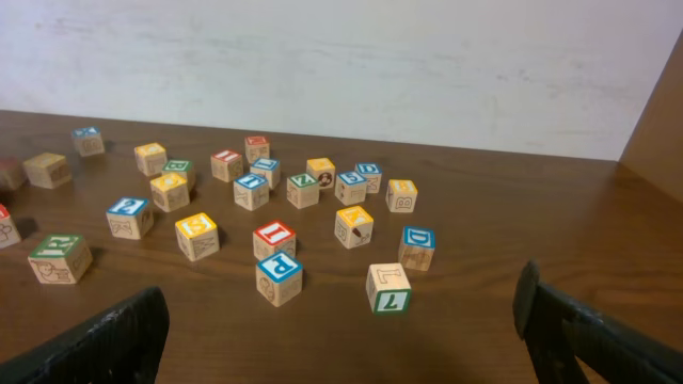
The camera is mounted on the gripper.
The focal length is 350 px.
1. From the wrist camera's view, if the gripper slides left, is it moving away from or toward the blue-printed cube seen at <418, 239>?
away from
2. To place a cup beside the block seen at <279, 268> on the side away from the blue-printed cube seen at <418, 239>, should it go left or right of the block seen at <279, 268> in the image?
left
